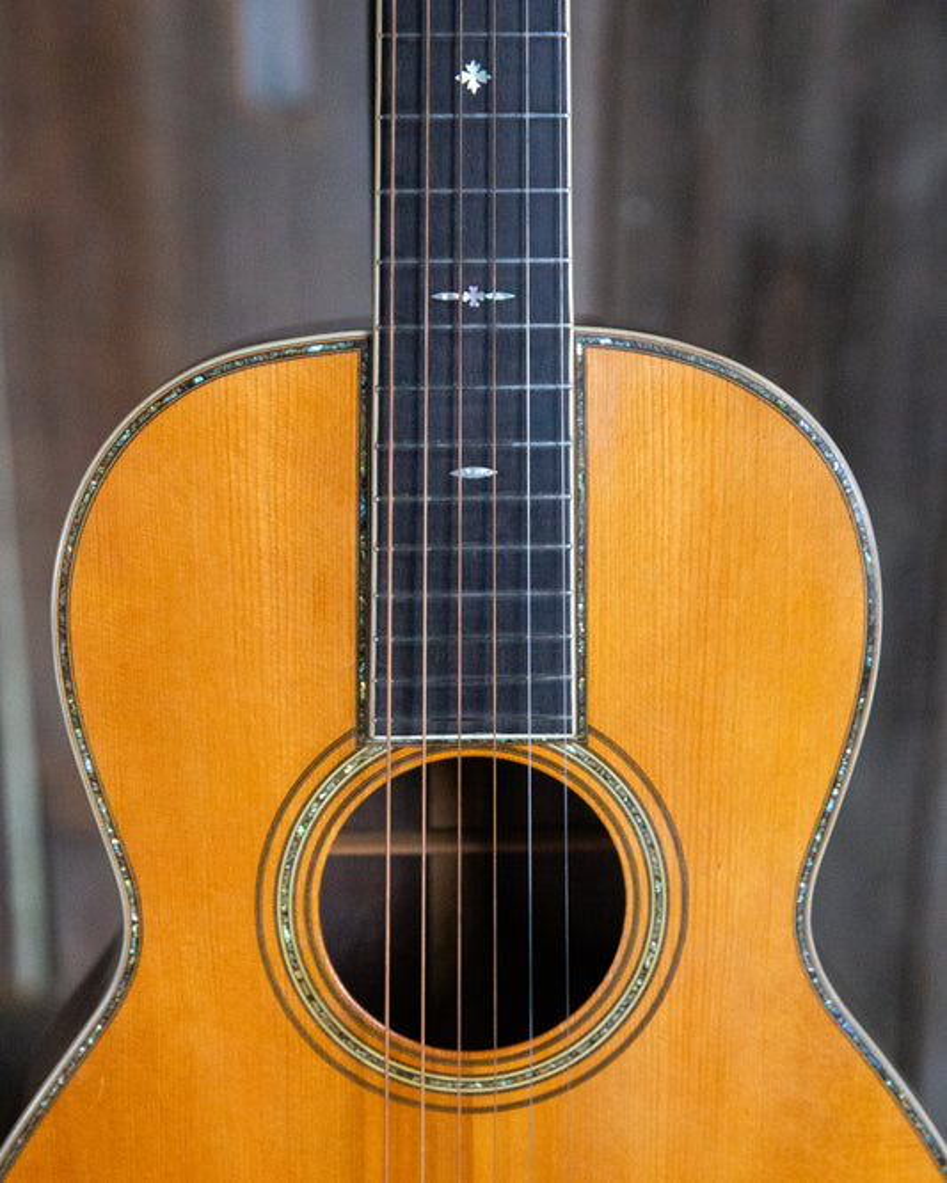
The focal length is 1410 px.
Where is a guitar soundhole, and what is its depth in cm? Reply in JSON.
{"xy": [473, 903], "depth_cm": 45.6}
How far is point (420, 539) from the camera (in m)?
0.41
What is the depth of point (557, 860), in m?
0.45
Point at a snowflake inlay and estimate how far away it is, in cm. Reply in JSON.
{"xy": [473, 295], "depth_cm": 40.3}
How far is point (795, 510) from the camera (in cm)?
40.7
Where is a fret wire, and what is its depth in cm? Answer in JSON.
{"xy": [469, 638], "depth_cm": 41.0}
